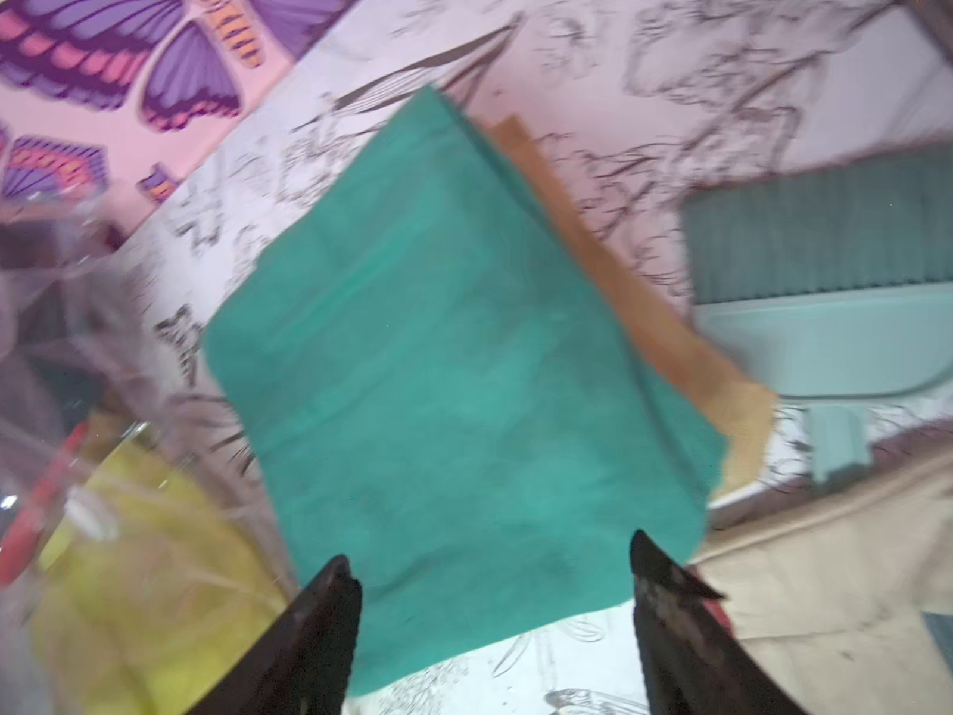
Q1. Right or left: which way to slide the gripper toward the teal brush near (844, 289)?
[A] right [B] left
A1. A

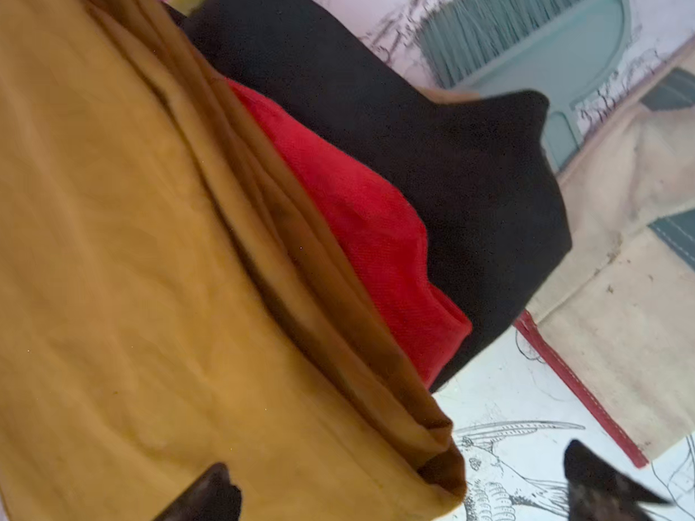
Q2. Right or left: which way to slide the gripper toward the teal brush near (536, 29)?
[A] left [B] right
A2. B

